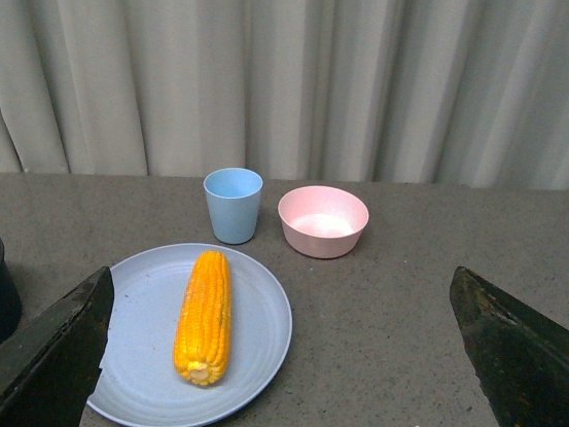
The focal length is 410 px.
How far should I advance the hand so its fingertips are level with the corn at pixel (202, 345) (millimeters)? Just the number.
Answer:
164
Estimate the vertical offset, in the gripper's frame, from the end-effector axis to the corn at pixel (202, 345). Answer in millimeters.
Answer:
231 down
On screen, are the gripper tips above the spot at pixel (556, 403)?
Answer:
yes
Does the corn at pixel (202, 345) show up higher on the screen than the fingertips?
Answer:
no
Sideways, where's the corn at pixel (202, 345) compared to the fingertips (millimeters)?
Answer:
42 to the left
